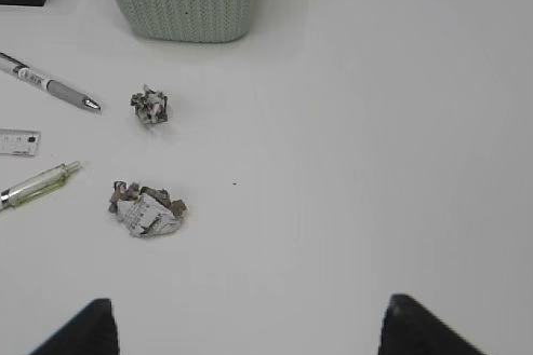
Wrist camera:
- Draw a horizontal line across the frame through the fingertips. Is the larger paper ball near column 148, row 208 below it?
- No.
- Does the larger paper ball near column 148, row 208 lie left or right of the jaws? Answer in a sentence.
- To line up with the larger paper ball near column 148, row 208, the gripper must shift left.
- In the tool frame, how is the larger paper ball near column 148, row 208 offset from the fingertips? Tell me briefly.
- Shift 67 mm left, 91 mm down and 250 mm forward.
